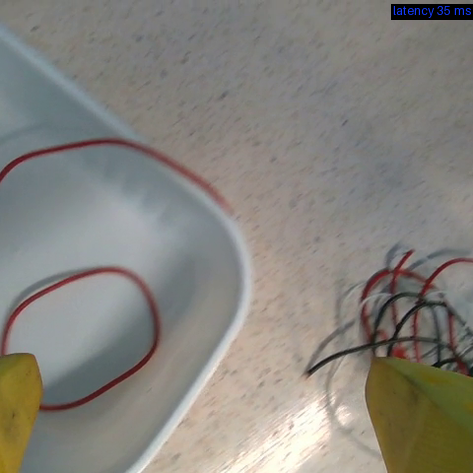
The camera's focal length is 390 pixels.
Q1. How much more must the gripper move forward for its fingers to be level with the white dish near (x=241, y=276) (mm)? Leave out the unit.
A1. 100

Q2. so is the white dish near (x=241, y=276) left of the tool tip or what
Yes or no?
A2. No.

